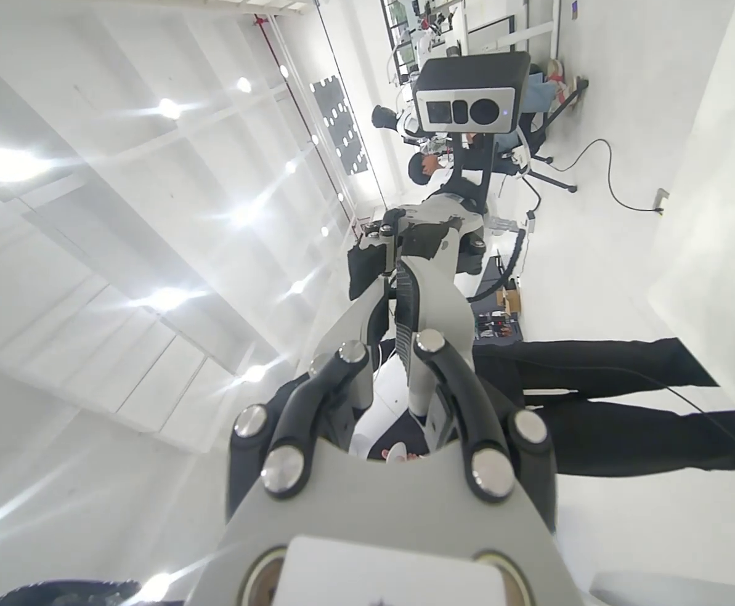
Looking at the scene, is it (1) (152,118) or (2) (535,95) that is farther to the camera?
(1) (152,118)

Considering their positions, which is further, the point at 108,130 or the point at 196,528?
the point at 196,528

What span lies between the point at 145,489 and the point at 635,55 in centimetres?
703.2

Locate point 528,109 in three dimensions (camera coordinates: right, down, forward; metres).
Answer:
(1.053, -1.269, 1.584)

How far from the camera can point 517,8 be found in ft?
6.65

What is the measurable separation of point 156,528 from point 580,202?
701.3 centimetres

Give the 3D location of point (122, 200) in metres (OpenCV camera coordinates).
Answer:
(-3.523, -1.520, 4.168)

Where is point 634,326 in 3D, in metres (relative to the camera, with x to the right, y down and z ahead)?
(1.587, 0.133, 1.521)

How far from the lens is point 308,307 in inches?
257.36

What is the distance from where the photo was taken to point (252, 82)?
5377mm

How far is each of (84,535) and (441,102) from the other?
6323 millimetres

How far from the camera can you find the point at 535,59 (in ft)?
6.16

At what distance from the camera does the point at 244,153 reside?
5.34 m

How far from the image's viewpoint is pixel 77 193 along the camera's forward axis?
3.96 metres

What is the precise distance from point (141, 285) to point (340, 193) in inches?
186.68

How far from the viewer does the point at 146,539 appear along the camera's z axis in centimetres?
479.7

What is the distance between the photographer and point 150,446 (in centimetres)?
479.0

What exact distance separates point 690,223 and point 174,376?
6144 mm

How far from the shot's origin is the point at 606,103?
1.28m

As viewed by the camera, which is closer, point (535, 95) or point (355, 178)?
point (535, 95)

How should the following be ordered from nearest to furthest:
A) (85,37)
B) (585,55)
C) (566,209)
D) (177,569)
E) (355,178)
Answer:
(585,55), (566,209), (85,37), (177,569), (355,178)

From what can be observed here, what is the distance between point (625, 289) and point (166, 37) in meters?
7.07

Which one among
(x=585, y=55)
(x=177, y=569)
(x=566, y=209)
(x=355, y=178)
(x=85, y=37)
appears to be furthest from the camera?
(x=355, y=178)
